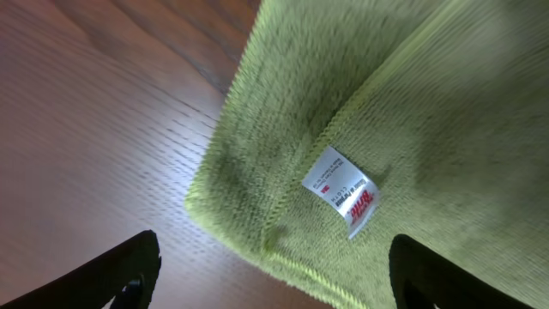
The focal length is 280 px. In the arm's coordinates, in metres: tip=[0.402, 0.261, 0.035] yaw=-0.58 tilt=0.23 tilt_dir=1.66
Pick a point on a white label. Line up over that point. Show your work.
White label: at (336, 180)
Where the gripper would land: (283, 206)
Offset right in the image ≈ 0.024 m
Offset up in the image ≈ 0.017 m
Image right, in the arm's axes = (cos(yaw), sin(yaw)) = (cos(-0.58), sin(-0.58)) = (0.836, -0.548)
Image up, in the arm's axes = (-sin(yaw), cos(yaw)) = (0.548, 0.836)
Move = offset right · image right + offset up · image up = 0.024 · (0.836, -0.548) + 0.017 · (0.548, 0.836) = (0.029, 0.001) m
Goal = tip + move = (0.402, 0.261) + (0.029, 0.001) = (0.431, 0.262) m
Length of the move = √(0.029² + 0.001²) = 0.029 m
Lined up already (within 0.02 m)? 0.029 ≥ 0.02, so no
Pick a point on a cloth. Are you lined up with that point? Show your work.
Cloth: at (401, 81)
Where the gripper would land: (283, 206)
Offset right in the image ≈ 0.047 m
Offset up in the image ≈ 0.058 m
Image right, in the arm's axes = (cos(yaw), sin(yaw)) = (cos(-0.58), sin(-0.58)) = (0.836, -0.548)
Image up, in the arm's axes = (-sin(yaw), cos(yaw)) = (0.548, 0.836)
Move = offset right · image right + offset up · image up = 0.047 · (0.836, -0.548) + 0.058 · (0.548, 0.836) = (0.071, 0.023) m
Goal = tip + move = (0.402, 0.261) + (0.071, 0.023) = (0.473, 0.284) m
Length of the move = √(0.071² + 0.023²) = 0.075 m
Lined up (within 0.02 m)? 0.075 ≥ 0.02, so no
